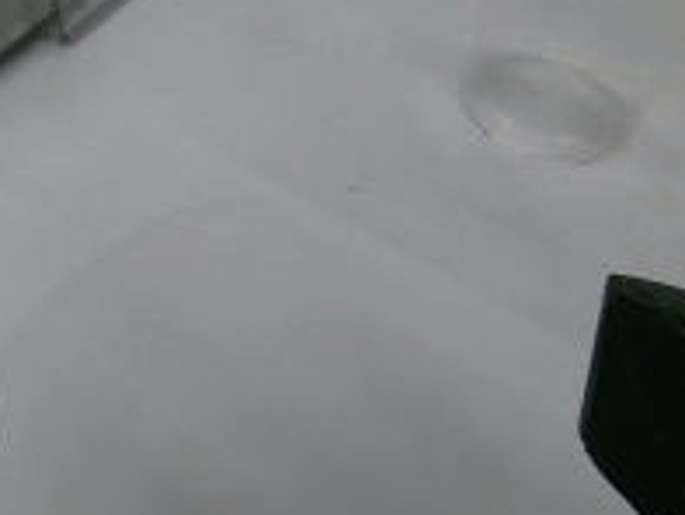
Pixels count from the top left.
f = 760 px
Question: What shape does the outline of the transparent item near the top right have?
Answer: Round, looking like an oval

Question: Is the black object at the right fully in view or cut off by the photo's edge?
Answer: It is cut off by the photo's edge.

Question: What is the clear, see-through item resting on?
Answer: It is resting on a plain whitish surface.

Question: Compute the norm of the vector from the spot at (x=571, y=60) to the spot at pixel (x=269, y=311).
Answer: 103 mm.

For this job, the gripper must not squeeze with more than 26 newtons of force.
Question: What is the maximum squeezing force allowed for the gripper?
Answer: 26 newtons

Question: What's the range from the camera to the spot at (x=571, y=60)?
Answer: 208 mm.

